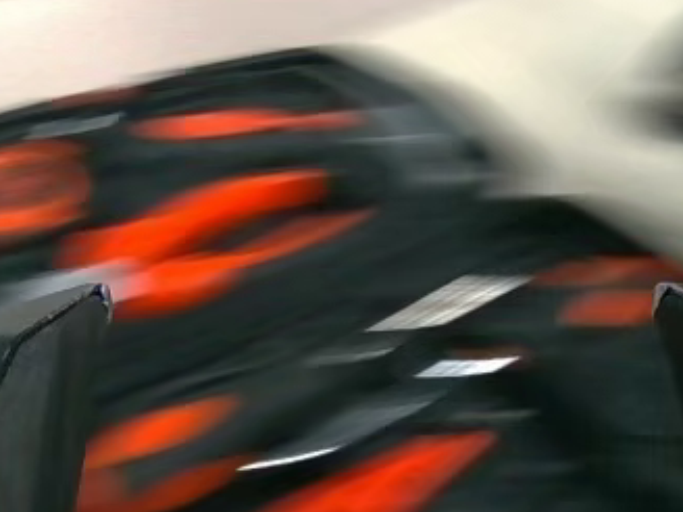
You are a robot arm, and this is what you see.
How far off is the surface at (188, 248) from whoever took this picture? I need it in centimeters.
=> Around 27.3 centimeters.
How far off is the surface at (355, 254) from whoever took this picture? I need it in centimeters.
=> Around 27.6 centimeters.
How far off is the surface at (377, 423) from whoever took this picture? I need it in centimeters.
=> Around 23.3 centimeters.
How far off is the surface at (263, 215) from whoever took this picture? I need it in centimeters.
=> Around 29.8 centimeters.
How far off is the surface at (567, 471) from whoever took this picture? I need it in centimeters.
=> Around 23.9 centimeters.
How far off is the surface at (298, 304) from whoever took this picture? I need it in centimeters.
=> Around 25.5 centimeters.
